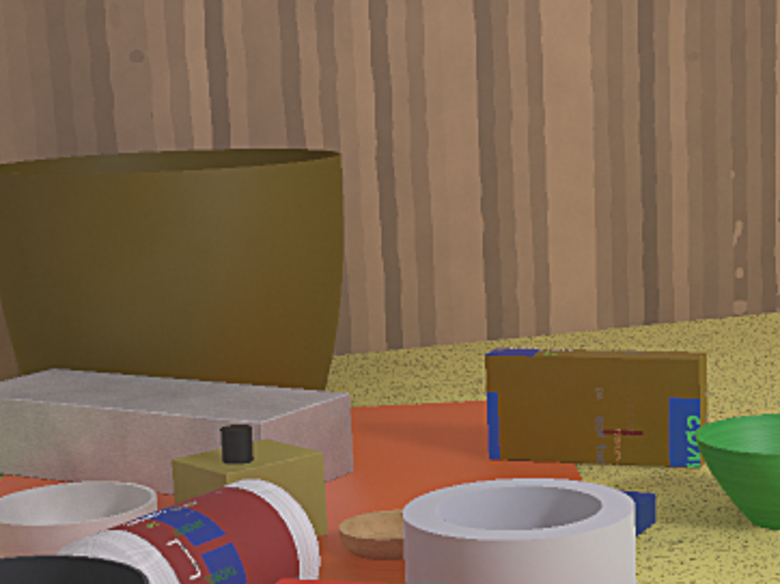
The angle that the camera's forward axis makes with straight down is 82°.
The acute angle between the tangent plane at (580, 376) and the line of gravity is 0°.
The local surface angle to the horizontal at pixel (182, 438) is 90°.
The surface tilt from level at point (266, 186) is 90°.
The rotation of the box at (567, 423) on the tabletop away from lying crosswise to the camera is 22°.
